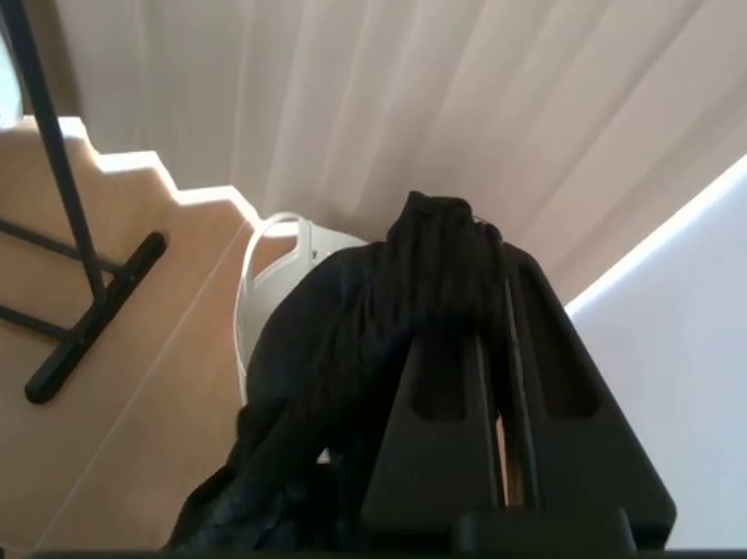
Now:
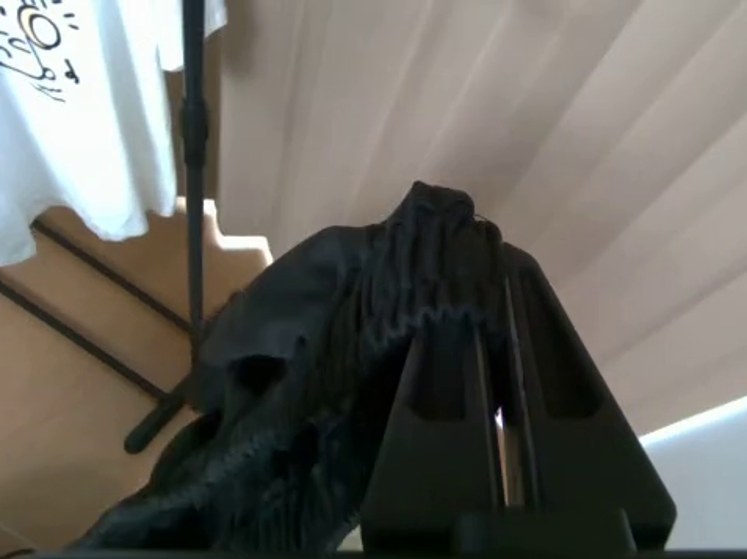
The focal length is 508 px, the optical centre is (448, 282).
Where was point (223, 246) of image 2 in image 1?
[103, 169]
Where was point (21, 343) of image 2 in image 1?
out of view
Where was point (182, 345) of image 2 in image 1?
[76, 276]
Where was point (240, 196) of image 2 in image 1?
[106, 94]
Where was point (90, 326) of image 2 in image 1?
out of view
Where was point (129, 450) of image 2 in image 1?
[33, 399]
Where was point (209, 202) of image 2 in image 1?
[69, 121]
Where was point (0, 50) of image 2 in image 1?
out of view
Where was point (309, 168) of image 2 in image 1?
[173, 24]
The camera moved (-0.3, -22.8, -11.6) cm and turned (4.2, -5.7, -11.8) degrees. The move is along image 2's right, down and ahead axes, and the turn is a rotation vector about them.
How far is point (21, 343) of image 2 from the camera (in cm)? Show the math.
Match in image 1: out of view, so can't triangulate
Estimated depth ≈ 107.5 cm
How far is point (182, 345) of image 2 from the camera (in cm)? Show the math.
Match in image 1: (76, 276)
Lens distortion: small
Without the rotation = (76, 276) rotated by (-4.2, 5.7, 11.8) degrees = (154, 246)
Parallax in y = 246 - 345 = -99 px
Pixels from centre = 246 - 282 = -36 px
Depth = (focal length * move down - pixels from centre * move ahead) / parallax = (508 * (-22.8) - (-36) * (-11.6)) / (-99) = (-11582.4 - 417.6) / (-99) = -12000 / (-99) = 121.2 cm
